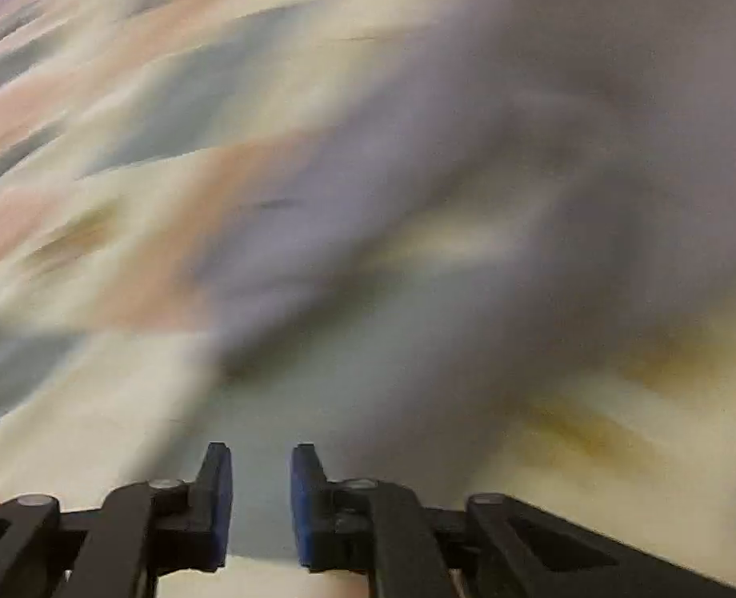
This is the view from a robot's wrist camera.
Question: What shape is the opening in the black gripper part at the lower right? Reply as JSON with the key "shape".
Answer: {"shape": "triangular"}

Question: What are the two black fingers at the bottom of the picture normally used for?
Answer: They close together to grasp and hold objects.

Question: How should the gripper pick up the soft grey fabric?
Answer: Pinch a fold of it gently between the fingertips and lift slowly so it doesn't snag or slip.

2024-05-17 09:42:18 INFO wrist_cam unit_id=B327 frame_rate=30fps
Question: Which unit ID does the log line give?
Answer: Unit ID B327

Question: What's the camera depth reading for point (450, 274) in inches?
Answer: 8.9 inches

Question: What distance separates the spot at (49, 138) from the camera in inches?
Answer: 19.1 inches

